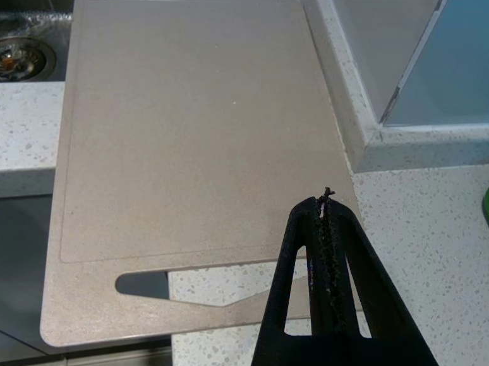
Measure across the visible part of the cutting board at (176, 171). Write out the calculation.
Real size ≈ 24.4 cm
Edge pixels: (56, 171), (348, 171)
Size in the image = 348 − 56 = 292 px
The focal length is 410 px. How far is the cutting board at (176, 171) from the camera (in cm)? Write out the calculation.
Distance from the camera = focal length × real size / size in the image = 410 × 24.4 / 292 = 34.3 cm
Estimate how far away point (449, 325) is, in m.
0.319
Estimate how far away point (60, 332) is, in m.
0.270
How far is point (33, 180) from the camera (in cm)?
33.8
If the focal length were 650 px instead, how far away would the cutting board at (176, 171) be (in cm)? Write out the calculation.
Distance from the camera = focal length × real size / size in the image = 650 × 24.4 / 292 = 54.3 cm
